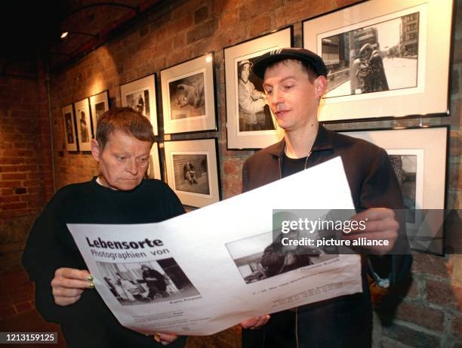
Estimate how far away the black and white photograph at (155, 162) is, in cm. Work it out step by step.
Endpoints: (155, 141), (159, 179)
Actual span ≈ 30.0 cm
Apparent span = √((159 - 155)² + (179 - 141)²) = 38 px
Focal length ≈ 280 px
Distance = focal length · actual span / apparent span = 280 · 30.0 / 38 = 221.1 cm
